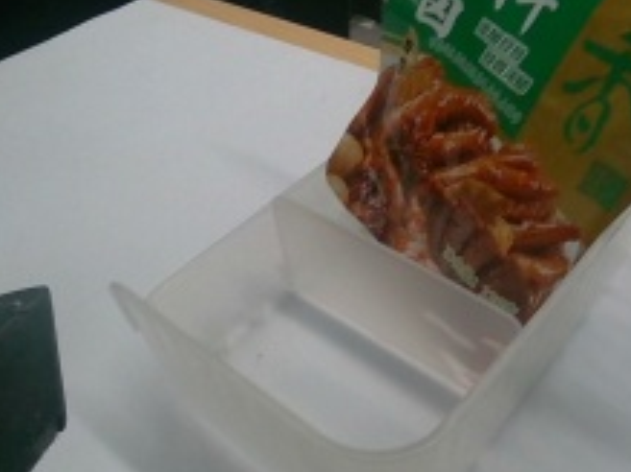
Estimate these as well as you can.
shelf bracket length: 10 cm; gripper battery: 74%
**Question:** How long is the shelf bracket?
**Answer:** The shelf bracket is 10 cm long.

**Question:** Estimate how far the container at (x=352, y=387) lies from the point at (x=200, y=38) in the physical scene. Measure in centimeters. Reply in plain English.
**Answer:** The point at (x=200, y=38) and the container at (x=352, y=387) are 39.1 cm apart.

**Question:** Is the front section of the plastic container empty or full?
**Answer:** The front section of the plastic container is empty.

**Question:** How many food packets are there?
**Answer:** Just one.

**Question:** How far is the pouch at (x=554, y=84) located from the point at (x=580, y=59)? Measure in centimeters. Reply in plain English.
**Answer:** Between the pouch at (x=554, y=84) and the point at (x=580, y=59), the distance is 1.2 cm.

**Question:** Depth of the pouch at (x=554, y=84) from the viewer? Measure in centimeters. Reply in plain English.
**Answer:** In camera coordinates, the pouch at (x=554, y=84) has a depth of 22.1 cm.

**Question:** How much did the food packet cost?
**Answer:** I can't tell the packet's price from the photo.

